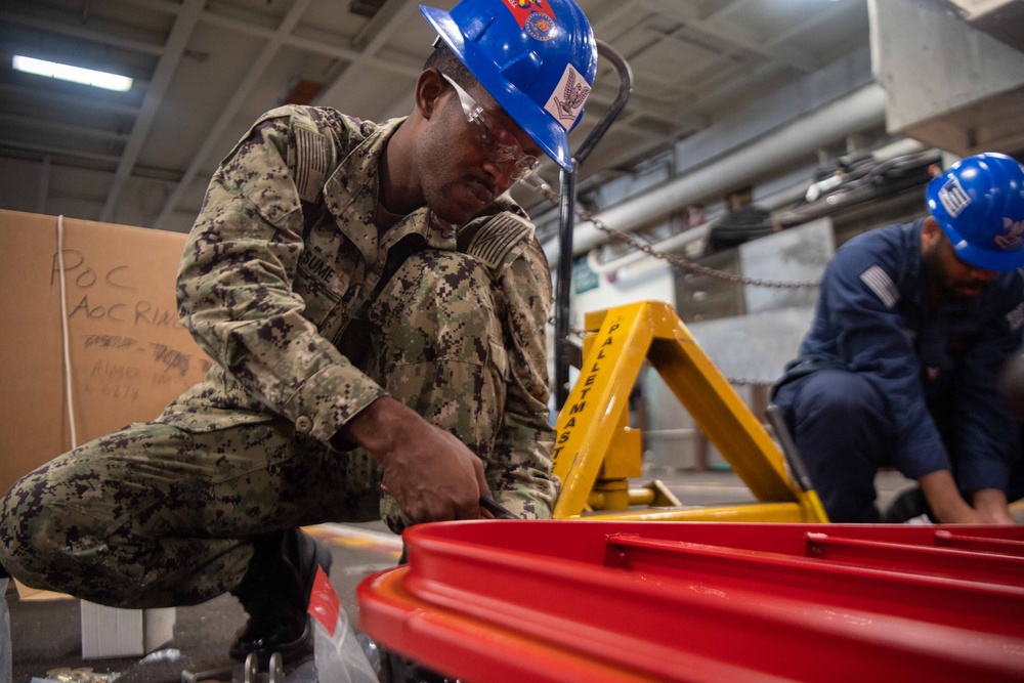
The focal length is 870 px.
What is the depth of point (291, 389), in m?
1.062
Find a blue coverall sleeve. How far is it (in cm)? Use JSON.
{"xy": [883, 350], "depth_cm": 177.5}
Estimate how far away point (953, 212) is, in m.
1.813
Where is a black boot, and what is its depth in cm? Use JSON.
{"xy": [279, 596], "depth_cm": 133.9}
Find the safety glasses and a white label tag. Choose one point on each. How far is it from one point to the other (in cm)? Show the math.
Safety glasses: pixel (495, 136), depth ~ 125.8 cm
White label tag: pixel (568, 97), depth ~ 129.9 cm
Difference across the image ~ 12.8 cm
Depth difference = 129.9 - 125.8 = 4.1 cm
Total distance = sqrt(difference across the image**2 + depth difference**2) = sqrt(12.8**2 + 4.1**2) = 13.4 cm
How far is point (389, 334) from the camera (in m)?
1.289
